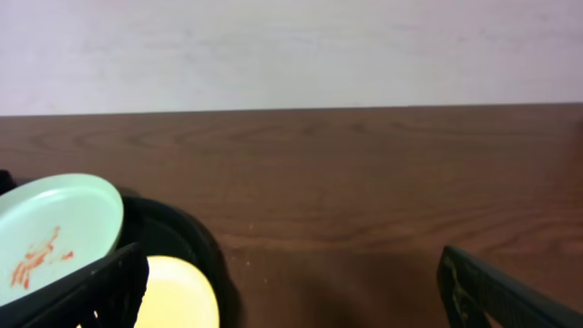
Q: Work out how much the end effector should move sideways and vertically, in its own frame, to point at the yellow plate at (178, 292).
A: left 10.6 cm, then down 15.6 cm
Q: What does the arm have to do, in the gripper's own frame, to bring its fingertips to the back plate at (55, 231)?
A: left 27.9 cm, then down 14.8 cm, then forward 20.8 cm
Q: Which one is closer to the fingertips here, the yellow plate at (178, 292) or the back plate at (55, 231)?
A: the yellow plate
